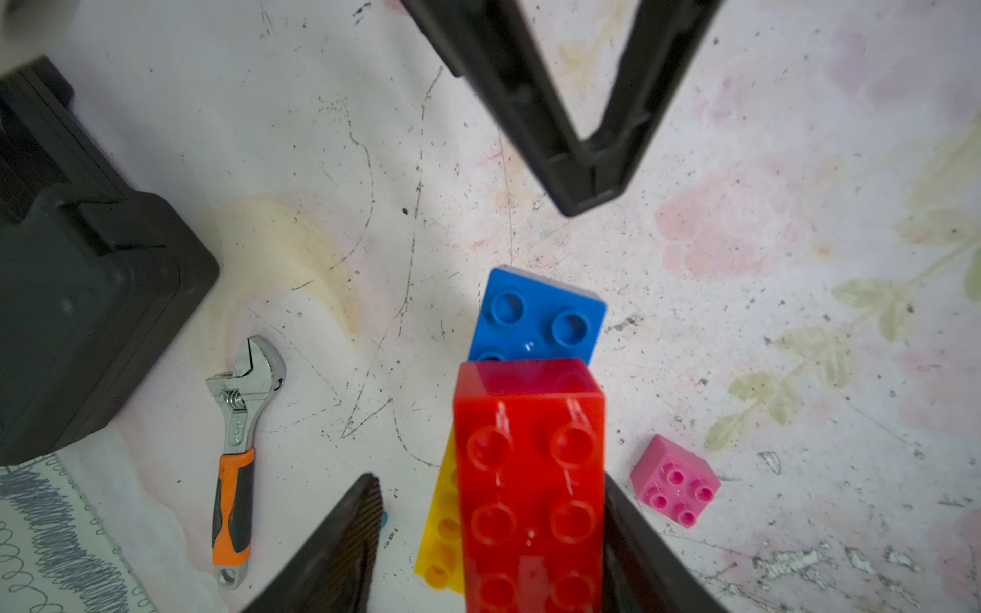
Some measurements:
Question: Which of the gripper's sides, left or right, faces the pink square brick at (676, 481) from the wrist camera's view?
Answer: right

Question: If you covered the half of the photo that does show the pink square brick at (676, 481), which half would stay visible, left or right?
Answer: left

